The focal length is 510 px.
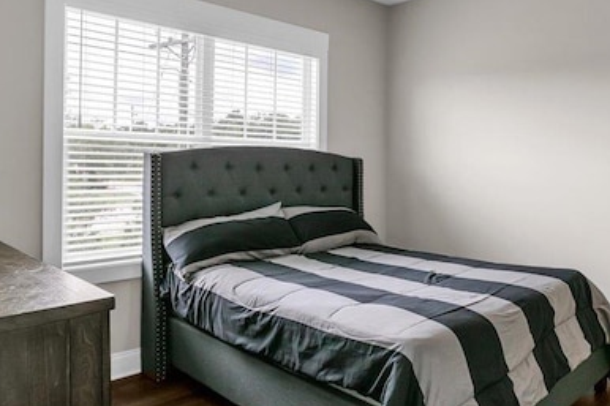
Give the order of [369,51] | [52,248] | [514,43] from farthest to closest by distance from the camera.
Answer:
[369,51], [514,43], [52,248]

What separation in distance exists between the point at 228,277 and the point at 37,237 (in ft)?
3.43

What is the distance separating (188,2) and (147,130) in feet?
2.81

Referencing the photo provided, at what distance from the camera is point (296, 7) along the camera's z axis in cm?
389

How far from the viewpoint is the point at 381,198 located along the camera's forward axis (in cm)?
465

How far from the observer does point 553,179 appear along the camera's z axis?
134 inches

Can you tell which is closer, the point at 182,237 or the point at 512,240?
the point at 182,237

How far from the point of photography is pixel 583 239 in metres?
3.29

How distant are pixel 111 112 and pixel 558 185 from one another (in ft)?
9.56

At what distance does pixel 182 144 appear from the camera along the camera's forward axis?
3.43m

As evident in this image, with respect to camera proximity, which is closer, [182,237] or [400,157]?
[182,237]

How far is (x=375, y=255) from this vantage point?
322cm

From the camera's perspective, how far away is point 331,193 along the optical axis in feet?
13.0

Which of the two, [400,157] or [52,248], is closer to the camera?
[52,248]

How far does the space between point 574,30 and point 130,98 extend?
2919mm

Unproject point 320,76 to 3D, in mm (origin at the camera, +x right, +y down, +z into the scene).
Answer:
(128, -1018, 4075)

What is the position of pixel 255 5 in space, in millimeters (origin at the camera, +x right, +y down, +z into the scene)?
(-348, -1416, 3652)

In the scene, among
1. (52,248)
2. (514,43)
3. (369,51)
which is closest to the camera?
(52,248)

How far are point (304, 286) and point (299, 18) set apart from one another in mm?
2340

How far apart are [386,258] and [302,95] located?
1.60 m

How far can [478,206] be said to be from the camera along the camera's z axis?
12.8ft

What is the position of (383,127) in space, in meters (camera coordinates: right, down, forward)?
(0.73, -0.70, 4.63)

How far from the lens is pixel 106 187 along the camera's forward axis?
3.14 m
